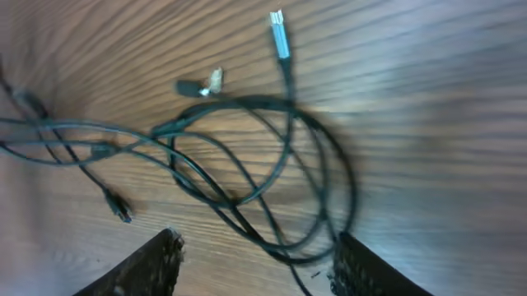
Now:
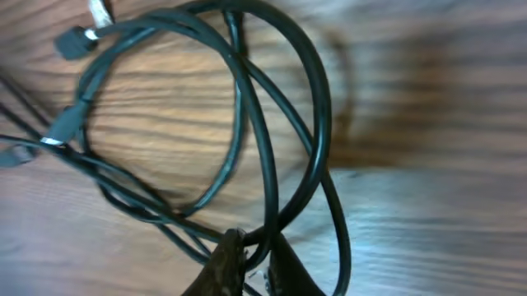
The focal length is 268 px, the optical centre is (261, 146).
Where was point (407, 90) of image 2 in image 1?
[394, 140]
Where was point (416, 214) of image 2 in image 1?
[412, 222]
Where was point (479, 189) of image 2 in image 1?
[450, 202]
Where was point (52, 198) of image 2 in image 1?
[142, 223]
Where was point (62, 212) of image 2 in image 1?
[148, 234]
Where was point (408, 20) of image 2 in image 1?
[389, 99]
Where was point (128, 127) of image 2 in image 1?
[209, 167]
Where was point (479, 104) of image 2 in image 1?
[439, 147]
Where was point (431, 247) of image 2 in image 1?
[427, 246]
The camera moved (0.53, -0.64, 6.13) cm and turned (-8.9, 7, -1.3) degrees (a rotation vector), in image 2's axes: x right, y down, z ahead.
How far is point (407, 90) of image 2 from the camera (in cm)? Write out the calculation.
In image 1: (394, 140)
Lens distortion: small
With the camera's turn undone = (394, 140) rotated by (8.9, -7, 1.3) degrees = (357, 102)
Shift in x = 357 - 407 = -50 px
Pixels from centre = 357 - 261 = 96 px
Depth = (focal length * move right - pixels from centre * move ahead) / shift = (268 * 0.53 - 96 * 6.13) / (-50) = (142.04 - 588.48) / (-50) = -446.44 / (-50) = 8.9 cm
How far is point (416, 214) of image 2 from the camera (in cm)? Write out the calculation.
In image 1: (412, 222)
Lens distortion: small
With the camera's turn undone = (412, 222) rotated by (8.9, -7, 1.3) degrees = (367, 178)
Shift in x = 367 - 416 = -49 px
Pixels from centre = 367 - 261 = 106 px
Depth = (focal length * move right - pixels from centre * move ahead) / shift = (268 * 0.53 - 106 * 6.13) / (-49) = (142.04 - 649.78) / (-49) = -507.74 / (-49) = 10.4 cm
